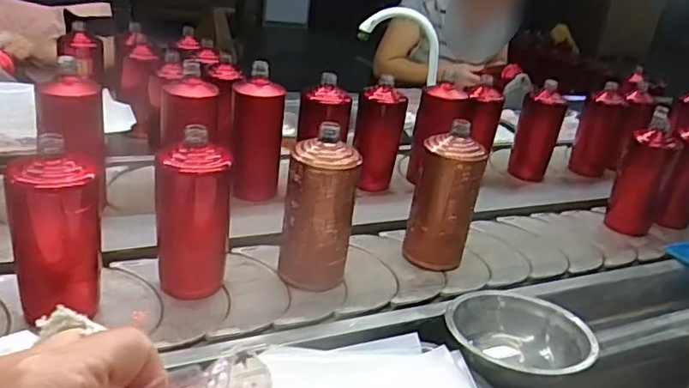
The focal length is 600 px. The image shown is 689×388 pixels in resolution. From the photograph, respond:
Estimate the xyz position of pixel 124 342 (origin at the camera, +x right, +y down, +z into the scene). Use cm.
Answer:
(-7.8, 5.2, 21.2)

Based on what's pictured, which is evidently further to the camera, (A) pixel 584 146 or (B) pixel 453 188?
(A) pixel 584 146

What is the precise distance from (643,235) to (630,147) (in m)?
0.159

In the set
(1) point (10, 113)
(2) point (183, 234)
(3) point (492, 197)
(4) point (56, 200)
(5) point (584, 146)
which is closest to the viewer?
(4) point (56, 200)

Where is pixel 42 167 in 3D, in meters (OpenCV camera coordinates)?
(-0.290, -0.025, 0.575)

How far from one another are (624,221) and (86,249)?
2.955 feet

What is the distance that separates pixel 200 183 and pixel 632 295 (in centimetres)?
68.3

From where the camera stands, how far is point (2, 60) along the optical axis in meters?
1.162

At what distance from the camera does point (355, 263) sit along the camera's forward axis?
811 millimetres

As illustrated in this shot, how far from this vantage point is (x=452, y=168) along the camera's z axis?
0.790m

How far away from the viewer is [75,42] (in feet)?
3.876

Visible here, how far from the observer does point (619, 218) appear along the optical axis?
1.089 metres

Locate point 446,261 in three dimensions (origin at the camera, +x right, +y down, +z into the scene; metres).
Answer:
(0.145, 0.095, 0.847)

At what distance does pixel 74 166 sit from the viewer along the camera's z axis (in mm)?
593

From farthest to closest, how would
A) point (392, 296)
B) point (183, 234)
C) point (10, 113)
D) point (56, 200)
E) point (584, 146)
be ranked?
point (584, 146)
point (10, 113)
point (392, 296)
point (183, 234)
point (56, 200)

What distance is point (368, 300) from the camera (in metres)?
0.743

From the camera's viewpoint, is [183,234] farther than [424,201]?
No

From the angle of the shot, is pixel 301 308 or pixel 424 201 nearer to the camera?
pixel 301 308

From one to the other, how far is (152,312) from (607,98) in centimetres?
108.5

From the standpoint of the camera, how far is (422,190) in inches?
32.47

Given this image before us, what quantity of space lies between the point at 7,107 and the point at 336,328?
77.4 cm

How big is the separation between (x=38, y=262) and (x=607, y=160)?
3.835 ft

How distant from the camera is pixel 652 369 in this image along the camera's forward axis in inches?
31.05
